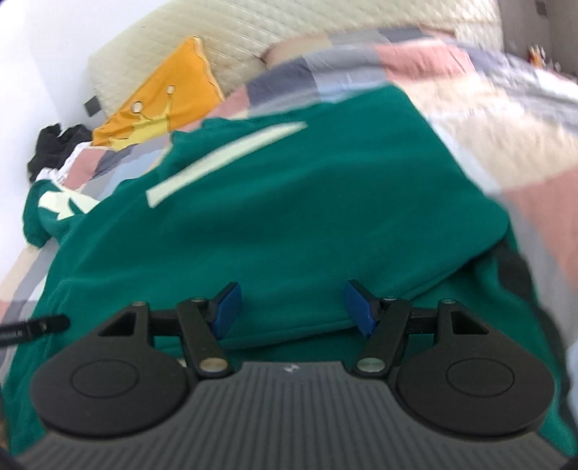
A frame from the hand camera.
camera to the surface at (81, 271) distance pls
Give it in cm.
23.9cm
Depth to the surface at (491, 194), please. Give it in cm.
22.7cm
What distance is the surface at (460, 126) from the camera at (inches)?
13.7in
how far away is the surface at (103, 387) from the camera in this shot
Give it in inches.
1.5in
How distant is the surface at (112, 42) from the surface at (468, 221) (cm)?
133.2cm
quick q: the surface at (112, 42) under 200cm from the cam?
Yes
